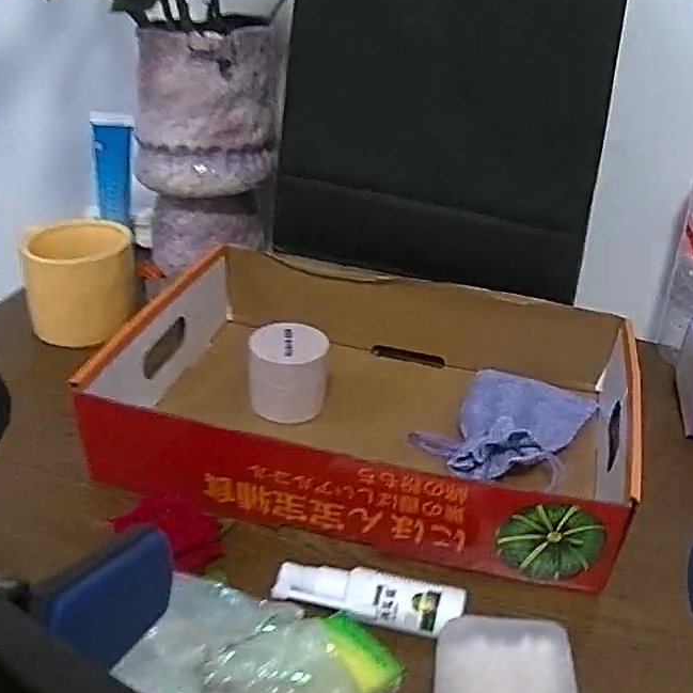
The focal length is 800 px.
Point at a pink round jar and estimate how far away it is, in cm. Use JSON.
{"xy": [288, 373], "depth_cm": 52.5}
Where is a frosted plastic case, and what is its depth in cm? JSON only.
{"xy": [504, 682], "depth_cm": 32.9}
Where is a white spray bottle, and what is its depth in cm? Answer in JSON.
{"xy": [368, 599], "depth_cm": 38.5}
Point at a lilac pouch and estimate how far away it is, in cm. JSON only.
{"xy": [507, 426], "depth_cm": 52.6}
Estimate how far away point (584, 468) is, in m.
0.537
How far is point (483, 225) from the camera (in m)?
0.603
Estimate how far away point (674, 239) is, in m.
0.692
